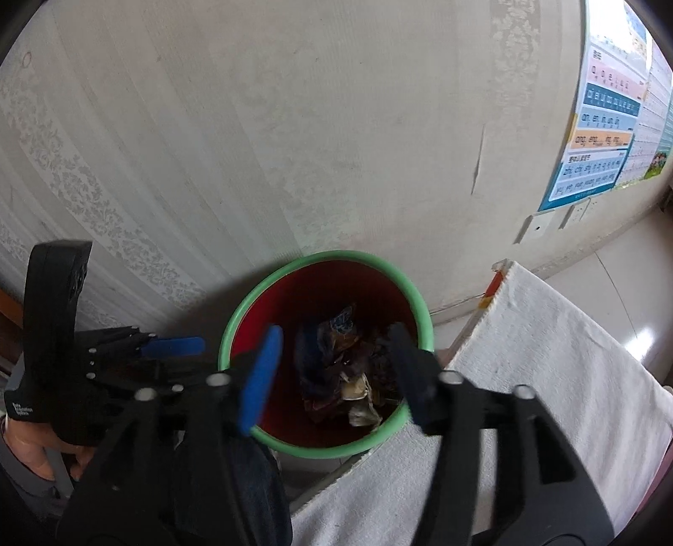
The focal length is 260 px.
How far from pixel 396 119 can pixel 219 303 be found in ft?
1.28

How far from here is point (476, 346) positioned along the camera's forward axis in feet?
0.83

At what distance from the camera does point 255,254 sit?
1.116 feet

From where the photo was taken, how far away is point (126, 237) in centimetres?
25.6

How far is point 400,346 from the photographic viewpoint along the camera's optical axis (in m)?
0.10

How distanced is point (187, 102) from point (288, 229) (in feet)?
0.64

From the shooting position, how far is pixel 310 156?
0.24 metres

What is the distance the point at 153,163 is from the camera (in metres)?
0.20

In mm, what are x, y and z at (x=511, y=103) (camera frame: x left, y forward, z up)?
(-208, 204, 197)

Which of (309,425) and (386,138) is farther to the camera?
(309,425)

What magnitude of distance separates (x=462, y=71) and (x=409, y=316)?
0.855ft

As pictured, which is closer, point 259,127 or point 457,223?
point 259,127

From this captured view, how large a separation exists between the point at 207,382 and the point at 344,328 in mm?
325

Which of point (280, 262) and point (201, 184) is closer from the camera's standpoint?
point (201, 184)

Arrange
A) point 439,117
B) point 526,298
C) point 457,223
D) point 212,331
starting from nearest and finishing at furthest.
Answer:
point 439,117 → point 526,298 → point 457,223 → point 212,331

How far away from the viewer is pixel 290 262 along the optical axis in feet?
1.11

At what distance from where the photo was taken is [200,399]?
63 mm

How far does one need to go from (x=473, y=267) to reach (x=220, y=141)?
519mm

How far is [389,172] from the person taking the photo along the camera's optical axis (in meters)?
0.27

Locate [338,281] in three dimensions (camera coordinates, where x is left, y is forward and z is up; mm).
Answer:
(-3, 355, -12)

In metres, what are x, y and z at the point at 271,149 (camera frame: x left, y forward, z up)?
(0.062, 0.223, 0.117)

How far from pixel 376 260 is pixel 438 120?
0.17 meters

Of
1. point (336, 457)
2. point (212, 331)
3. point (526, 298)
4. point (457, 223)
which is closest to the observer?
point (336, 457)
